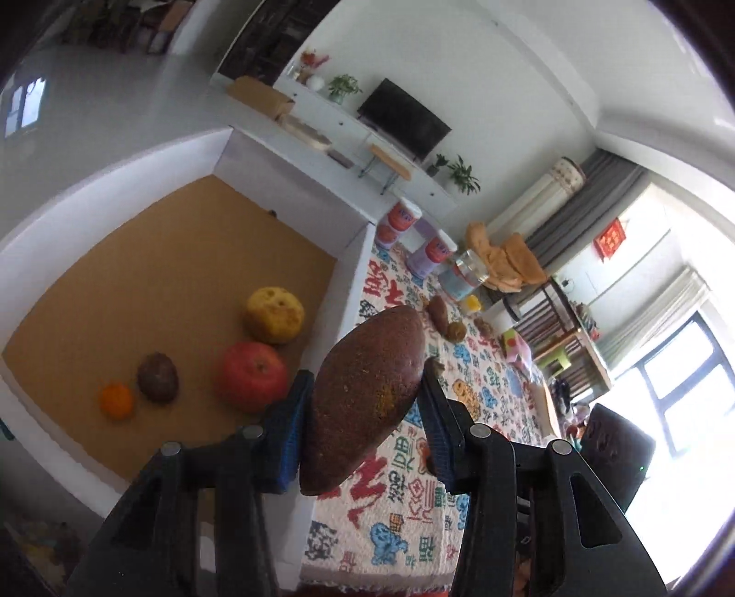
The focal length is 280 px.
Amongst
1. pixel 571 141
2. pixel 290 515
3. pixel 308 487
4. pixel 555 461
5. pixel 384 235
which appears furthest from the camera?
pixel 571 141

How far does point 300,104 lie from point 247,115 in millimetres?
664

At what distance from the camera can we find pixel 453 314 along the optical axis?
27.97 inches

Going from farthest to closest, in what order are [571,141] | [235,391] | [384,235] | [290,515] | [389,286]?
1. [571,141]
2. [384,235]
3. [389,286]
4. [235,391]
5. [290,515]

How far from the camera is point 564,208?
7.803 feet

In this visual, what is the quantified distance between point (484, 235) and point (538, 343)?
1075mm

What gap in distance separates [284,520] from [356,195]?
7.648 feet

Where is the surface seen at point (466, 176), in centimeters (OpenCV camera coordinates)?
(110.2, -136.9, 269.1)

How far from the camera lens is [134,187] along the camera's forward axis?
0.230 m

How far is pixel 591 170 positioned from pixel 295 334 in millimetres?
3643

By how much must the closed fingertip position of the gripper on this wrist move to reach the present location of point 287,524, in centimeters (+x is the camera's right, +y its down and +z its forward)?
(-4.7, 10.2, 0.2)

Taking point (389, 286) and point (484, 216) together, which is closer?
point (389, 286)

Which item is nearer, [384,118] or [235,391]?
[235,391]

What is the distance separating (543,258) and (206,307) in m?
3.011

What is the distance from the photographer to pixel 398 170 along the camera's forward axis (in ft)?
8.210

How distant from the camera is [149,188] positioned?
0.264 metres

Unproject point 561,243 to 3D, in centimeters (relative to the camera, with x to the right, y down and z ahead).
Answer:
(200.4, -61.2, 232.4)

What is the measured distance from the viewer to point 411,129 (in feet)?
8.280

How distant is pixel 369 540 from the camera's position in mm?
236

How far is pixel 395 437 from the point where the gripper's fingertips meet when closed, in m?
0.276

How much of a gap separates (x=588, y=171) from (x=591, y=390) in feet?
8.552

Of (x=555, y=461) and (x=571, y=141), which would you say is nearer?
(x=555, y=461)

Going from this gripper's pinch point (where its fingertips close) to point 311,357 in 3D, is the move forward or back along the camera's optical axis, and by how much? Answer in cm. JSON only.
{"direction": "forward", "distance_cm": 16.9}

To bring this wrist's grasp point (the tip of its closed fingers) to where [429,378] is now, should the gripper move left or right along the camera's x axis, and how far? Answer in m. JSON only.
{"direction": "right", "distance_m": 0.027}

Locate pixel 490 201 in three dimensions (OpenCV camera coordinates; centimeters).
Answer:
(145.5, -117.2, 287.5)

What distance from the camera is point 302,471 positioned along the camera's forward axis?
0.086 m

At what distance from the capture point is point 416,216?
24.20 inches
